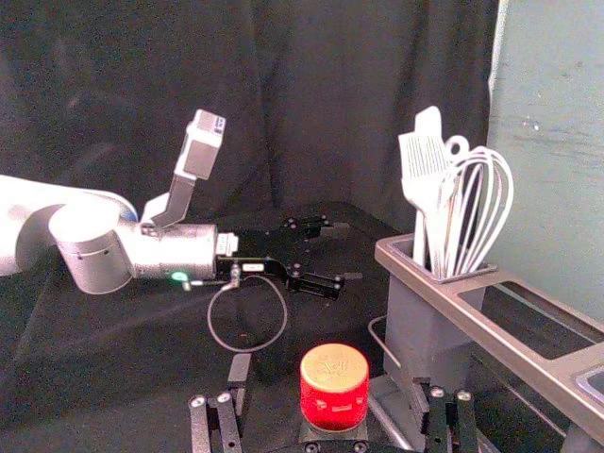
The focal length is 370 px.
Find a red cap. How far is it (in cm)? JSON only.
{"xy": [334, 370], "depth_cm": 15.3}
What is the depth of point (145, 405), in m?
0.342
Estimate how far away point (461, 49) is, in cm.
77.7
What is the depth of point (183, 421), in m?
0.325
